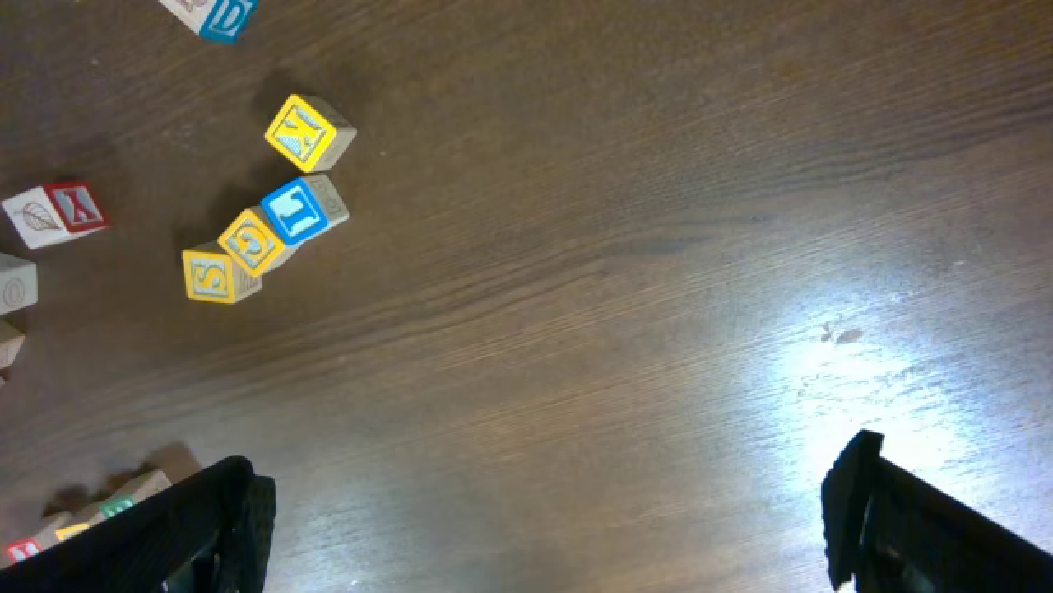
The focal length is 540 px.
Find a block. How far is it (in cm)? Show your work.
Pixel: (221, 282)
Edges: (185, 273), (247, 273)
Size in pixels = 247 - 185 = 62 px
Actual size ≈ 3.6 cm
Depth = focal length · actual size / size in pixels = 540 · 3.6 / 62 = 31.4 cm
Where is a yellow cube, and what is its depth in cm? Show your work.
Pixel: (250, 241)
Edges: (234, 221), (278, 265)
Size in pixels = √((278 - 234)² + (265 - 221)²) = 62 px
Actual size ≈ 3.4 cm
Depth = focal length · actual size / size in pixels = 540 · 3.4 / 62 = 29.6 cm
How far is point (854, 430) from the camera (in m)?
0.346
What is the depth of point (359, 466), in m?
0.385
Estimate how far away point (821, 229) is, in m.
0.311
